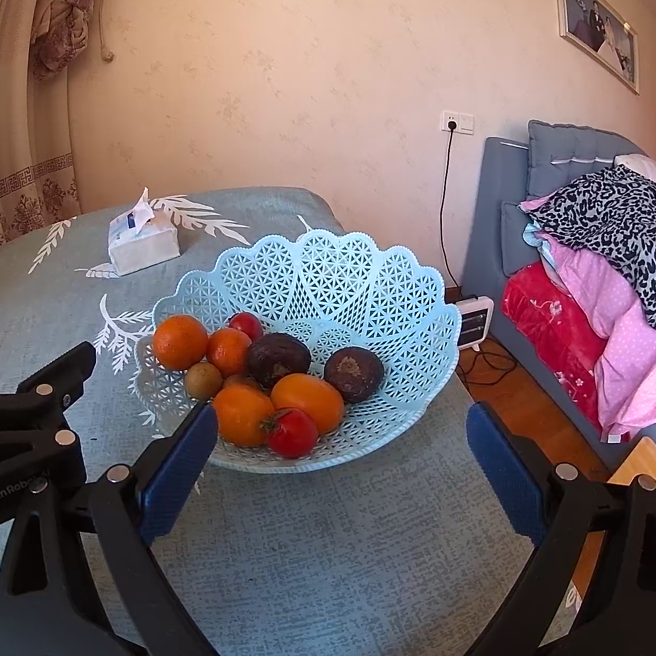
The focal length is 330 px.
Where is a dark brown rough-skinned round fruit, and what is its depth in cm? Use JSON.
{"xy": [353, 369], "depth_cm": 20.5}
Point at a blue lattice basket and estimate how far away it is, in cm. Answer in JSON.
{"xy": [323, 288], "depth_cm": 28.6}
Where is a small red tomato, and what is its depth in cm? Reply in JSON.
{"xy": [291, 431], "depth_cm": 15.1}
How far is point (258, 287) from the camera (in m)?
0.283
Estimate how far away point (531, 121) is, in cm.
101.2
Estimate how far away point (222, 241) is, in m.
0.418
